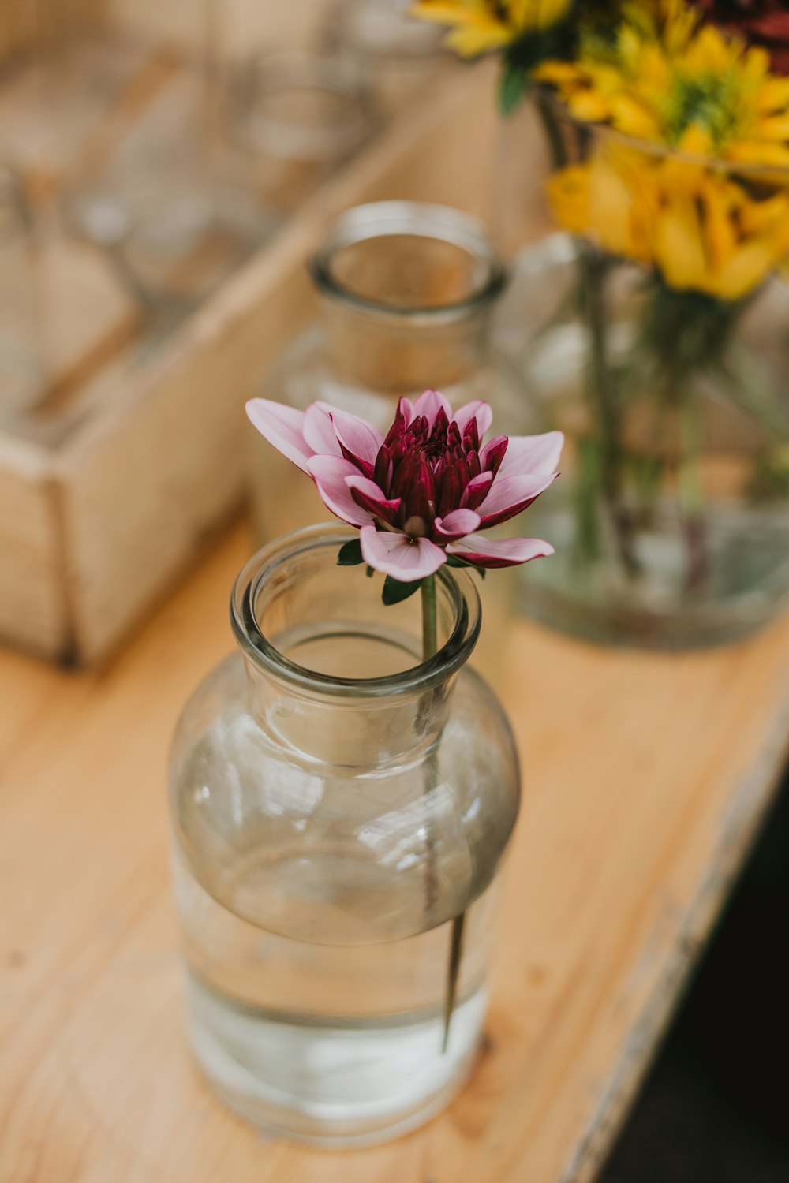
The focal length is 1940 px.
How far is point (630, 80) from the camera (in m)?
0.510
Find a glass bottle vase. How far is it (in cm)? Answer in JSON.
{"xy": [341, 847], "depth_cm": 42.5}
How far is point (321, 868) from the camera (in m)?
0.428
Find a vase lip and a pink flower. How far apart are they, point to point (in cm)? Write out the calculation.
Vase lip: at (333, 683), depth ~ 39.0 cm
Pink flower: at (419, 480), depth ~ 36.0 cm
Difference in the image plane ~ 4.3 cm
Depth difference = 39.0 - 36.0 = 3.0 cm
Straight-line distance = sqrt(difference in the image plane**2 + depth difference**2) = sqrt(4.3**2 + 3.0**2) = 5.2 cm
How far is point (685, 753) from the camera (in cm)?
60.5
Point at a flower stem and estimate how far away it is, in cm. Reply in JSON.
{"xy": [431, 845], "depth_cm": 42.7}
